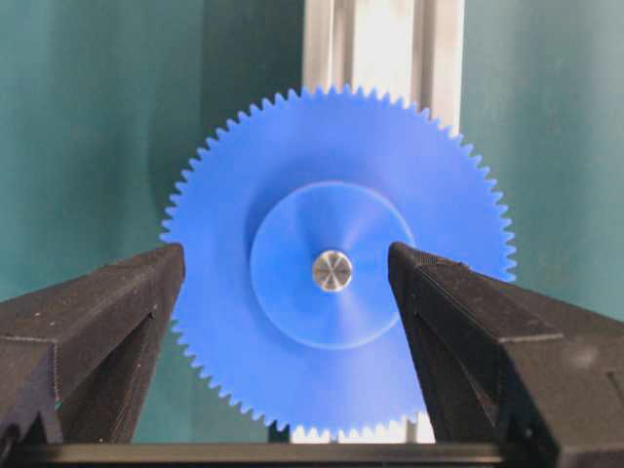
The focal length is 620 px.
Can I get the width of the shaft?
0.5in
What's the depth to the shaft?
7.6in
